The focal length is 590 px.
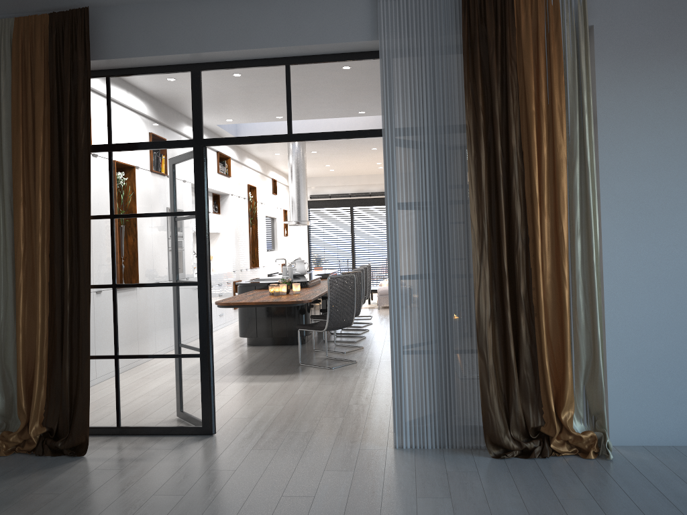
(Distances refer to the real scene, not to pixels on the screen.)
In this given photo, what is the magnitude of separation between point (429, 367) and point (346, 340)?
450cm

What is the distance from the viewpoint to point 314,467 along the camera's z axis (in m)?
3.60

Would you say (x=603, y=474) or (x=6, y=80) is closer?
(x=603, y=474)

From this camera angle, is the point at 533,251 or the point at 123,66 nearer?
the point at 533,251

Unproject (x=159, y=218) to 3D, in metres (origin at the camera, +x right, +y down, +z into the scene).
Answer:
(-1.35, -0.17, 4.36)

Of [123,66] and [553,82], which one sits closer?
[553,82]

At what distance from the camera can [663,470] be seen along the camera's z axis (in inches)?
133

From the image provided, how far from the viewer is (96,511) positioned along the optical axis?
3.08 m

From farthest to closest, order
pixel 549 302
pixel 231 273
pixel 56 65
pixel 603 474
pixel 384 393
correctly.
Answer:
pixel 231 273, pixel 384 393, pixel 56 65, pixel 549 302, pixel 603 474

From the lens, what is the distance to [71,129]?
161 inches

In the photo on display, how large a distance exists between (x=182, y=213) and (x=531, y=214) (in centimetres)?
243

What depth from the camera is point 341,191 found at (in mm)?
16845

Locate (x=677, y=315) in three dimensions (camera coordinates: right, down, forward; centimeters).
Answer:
(212, 47, 376)

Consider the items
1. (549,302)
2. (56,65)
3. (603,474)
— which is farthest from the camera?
(56,65)

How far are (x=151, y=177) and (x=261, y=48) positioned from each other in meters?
1.24

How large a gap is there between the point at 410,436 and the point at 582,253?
63.5 inches

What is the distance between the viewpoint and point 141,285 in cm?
436

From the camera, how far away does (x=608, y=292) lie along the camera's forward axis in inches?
150

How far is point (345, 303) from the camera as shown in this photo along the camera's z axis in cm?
670

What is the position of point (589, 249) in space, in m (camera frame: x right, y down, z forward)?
(1.54, 0.04, 3.72)

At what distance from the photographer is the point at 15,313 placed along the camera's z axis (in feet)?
13.7

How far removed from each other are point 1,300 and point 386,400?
10.1 ft

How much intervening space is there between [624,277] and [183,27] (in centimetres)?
338
